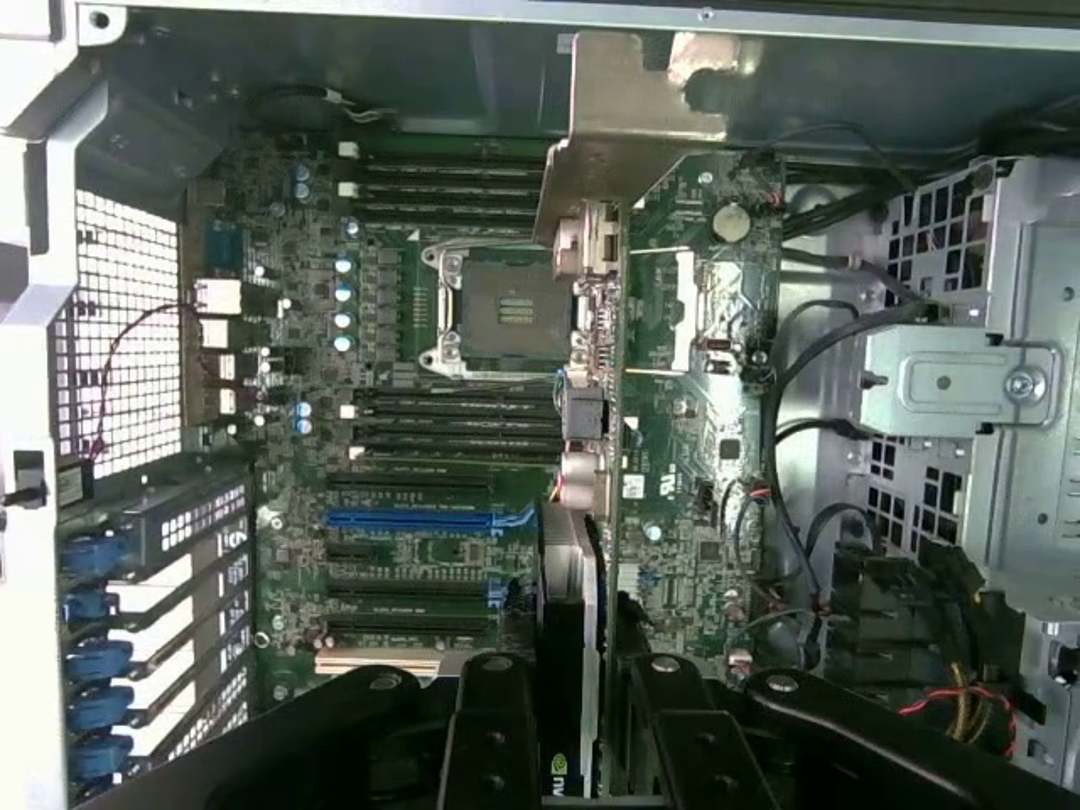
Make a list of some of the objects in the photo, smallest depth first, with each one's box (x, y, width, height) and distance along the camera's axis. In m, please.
- blue expansion slot: [61, 535, 71, 42]; 0.243 m
- blue expansion slot: [62, 589, 58, 32]; 0.248 m
- blue expansion slot: [64, 640, 69, 42]; 0.248 m
- blue expansion slot: [68, 687, 67, 45]; 0.252 m
- blue expansion slot: [69, 734, 64, 47]; 0.252 m
- silver metal bracket: [861, 324, 199, 115]; 0.287 m
- black cable: [805, 501, 81, 54]; 0.357 m
- CPU socket: [418, 241, 154, 140]; 0.358 m
- green computer motherboard: [206, 135, 577, 572]; 0.362 m
- blue expansion slot: [324, 506, 211, 27]; 0.364 m
- black cable: [771, 299, 90, 67]; 0.365 m
- black RAM module slot: [326, 472, 168, 22]; 0.366 m
- black RAM module slot: [326, 613, 167, 25]; 0.372 m
- black RAM module slot: [327, 579, 159, 23]; 0.372 m
- black cable: [776, 417, 96, 27]; 0.380 m

